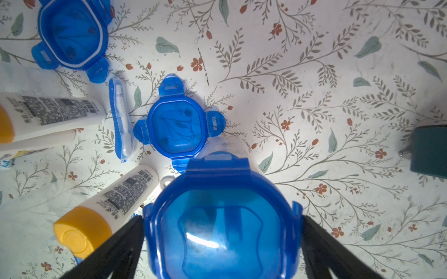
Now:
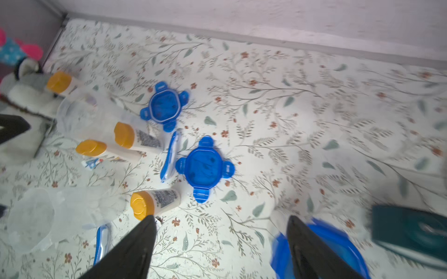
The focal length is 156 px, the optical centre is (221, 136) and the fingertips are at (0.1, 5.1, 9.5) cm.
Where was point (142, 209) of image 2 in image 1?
[83, 242]
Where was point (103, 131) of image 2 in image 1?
out of view
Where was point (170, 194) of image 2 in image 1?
[137, 181]
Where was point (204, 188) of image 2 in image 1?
[186, 156]
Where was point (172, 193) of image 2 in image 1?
[141, 176]
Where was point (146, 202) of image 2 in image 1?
[84, 231]
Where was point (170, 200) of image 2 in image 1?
[140, 189]
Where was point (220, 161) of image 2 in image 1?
[200, 112]
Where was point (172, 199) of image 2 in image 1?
[144, 185]
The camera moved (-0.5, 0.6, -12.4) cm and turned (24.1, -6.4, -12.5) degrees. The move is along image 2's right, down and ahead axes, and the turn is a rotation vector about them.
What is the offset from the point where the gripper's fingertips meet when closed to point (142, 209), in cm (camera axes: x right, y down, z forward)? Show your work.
Same point in image 1: (83, 242)
Lens distortion: small
Without the rotation = (83, 242) rotated by (-24.1, 6.4, 12.5) degrees = (29, 308)
Shift in x = 29 - 142 = -113 px
Pixels from centre = 29 - 221 = -192 px
Depth = (focal length × move right - pixels from centre × move ahead) / shift = (156 × (-0.5) - (-192) × (-12.4)) / (-113) = (-78 - 2380.8) / (-113) = -2458.8 / (-113) = 21.8 cm
Right of the camera ≈ -11.1 cm
Down from the camera ≈ 9.5 cm
Offset = (right, down, depth) - fingertips = (-11.1, 9.5, 21.8) - (0.1, 5.1, 9.5) = (-11.2, 4.4, 12.3) cm
Would closing now pinch that exact spot? no
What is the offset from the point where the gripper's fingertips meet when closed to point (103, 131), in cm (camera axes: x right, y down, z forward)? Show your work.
Same point in image 1: out of view, so can't triangulate
Estimated depth ≈ 26.3 cm
Right of the camera = (x - centre x) × depth / focal length = (103 - 221) × 26.3 / 156 = -19.9 cm
Down from the camera = (y - centre y) × depth / focal length = (131 - 136) × 26.3 / 156 = -0.8 cm
Offset = (right, down, depth) - fingertips = (-19.9, -0.8, 26.3) - (0.1, 5.1, 9.5) = (-20.0, -5.9, 16.8) cm
Would closing now pinch that exact spot? no
